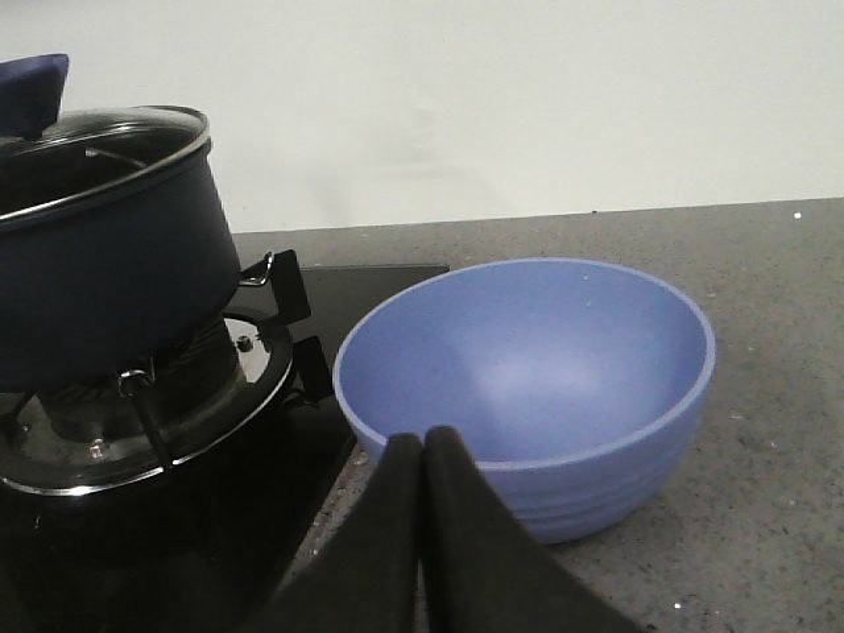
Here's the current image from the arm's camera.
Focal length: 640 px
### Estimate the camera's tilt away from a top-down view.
61 deg

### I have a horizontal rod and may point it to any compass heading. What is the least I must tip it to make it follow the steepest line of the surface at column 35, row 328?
90 deg

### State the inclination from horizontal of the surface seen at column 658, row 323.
70 deg

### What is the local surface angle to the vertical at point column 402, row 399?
28 deg

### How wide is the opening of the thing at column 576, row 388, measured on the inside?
6 inches

